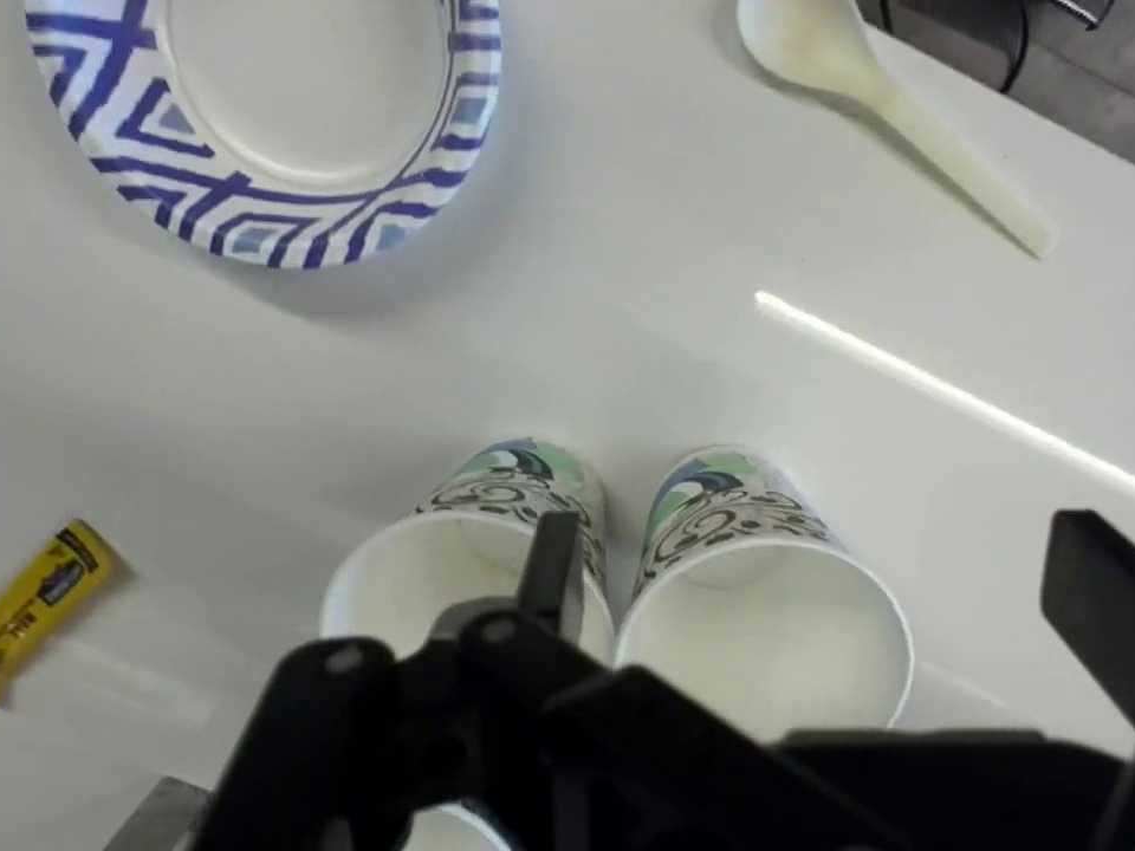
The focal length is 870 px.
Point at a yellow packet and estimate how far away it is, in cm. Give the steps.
Location: (27, 614)
Edges: (2, 591), (50, 638)
Apparent size = √((50 − 2)² + (638 − 591)²) = 67 px
Actual size ≈ 2.8 cm
Depth = focal length × actual size / apparent size = 870 × 2.8 / 67 = 36.4 cm
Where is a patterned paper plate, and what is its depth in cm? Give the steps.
Location: (302, 95)
Edges: (70, 135), (485, 135)
Apparent size = 485 − 70 = 415 px
Actual size ≈ 13.6 cm
Depth = focal length × actual size / apparent size = 870 × 13.6 / 415 = 28.5 cm
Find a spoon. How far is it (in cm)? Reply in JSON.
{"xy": [905, 112], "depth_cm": 30.3}
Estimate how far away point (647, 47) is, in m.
0.303
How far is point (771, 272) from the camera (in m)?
0.326
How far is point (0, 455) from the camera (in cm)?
35.9
